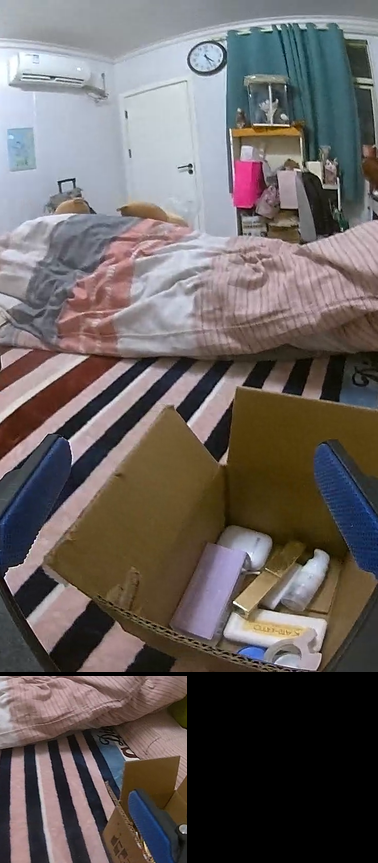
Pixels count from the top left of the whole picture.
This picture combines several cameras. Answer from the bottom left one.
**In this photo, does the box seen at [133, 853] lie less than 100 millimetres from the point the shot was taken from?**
No

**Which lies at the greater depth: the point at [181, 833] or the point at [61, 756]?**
The point at [61, 756]

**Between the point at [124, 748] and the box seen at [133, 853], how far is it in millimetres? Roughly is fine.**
415 millimetres

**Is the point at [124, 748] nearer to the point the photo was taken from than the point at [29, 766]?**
No

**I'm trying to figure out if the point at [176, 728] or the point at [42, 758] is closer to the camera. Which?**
The point at [42, 758]

